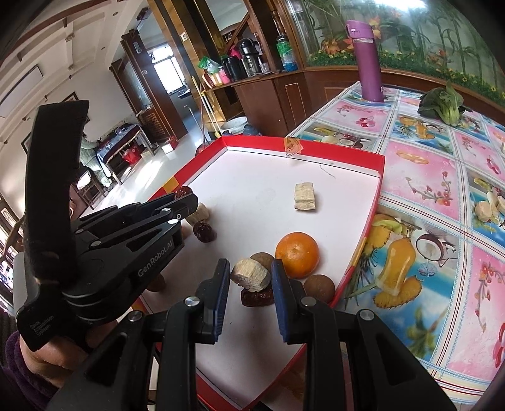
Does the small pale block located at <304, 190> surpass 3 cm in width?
No.
